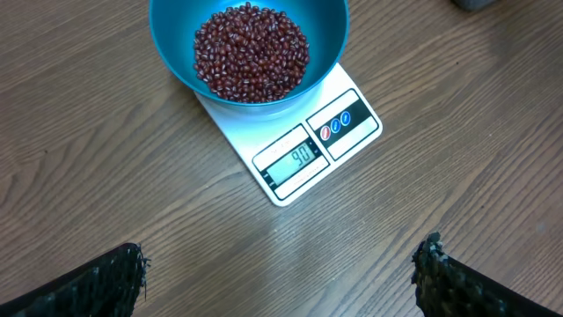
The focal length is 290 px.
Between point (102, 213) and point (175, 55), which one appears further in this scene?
point (102, 213)

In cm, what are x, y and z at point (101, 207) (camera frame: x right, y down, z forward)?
(-19.0, 5.1, 29.7)

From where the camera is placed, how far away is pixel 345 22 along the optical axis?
244 millimetres

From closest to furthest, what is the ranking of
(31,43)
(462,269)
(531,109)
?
1. (462,269)
2. (31,43)
3. (531,109)

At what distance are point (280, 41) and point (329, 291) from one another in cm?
26.6

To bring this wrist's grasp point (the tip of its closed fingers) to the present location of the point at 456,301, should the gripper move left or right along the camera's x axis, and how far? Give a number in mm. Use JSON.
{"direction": "right", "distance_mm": 48}

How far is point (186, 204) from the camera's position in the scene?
1.001 feet

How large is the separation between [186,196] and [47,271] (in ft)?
0.50

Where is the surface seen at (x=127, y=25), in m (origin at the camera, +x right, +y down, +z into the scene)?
(-0.185, -0.158, 0.337)

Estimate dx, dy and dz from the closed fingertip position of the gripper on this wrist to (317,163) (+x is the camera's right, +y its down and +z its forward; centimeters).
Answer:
(3.8, -2.9, 21.3)

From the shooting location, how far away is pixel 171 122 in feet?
1.05

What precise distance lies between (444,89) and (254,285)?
0.32 m

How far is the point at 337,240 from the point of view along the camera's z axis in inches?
12.26

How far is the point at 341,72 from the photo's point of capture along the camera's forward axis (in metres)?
0.32

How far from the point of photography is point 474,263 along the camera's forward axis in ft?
1.05

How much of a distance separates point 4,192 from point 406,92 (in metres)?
0.46

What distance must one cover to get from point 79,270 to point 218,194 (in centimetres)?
23.9

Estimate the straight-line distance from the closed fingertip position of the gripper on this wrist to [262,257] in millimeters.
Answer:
219

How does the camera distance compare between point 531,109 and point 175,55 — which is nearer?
point 175,55

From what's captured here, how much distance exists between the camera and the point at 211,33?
29.3 cm

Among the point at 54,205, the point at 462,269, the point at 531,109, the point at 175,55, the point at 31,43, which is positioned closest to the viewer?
the point at 462,269

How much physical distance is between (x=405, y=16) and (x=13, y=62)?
0.47m

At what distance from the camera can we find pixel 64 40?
0.33 metres

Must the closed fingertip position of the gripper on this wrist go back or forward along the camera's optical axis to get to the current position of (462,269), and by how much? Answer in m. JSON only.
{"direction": "back", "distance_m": 0.019}

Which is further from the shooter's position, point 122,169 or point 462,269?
point 122,169

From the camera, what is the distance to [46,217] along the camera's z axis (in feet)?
0.95

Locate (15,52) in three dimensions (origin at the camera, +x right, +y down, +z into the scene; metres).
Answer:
(-0.302, -0.120, 0.320)
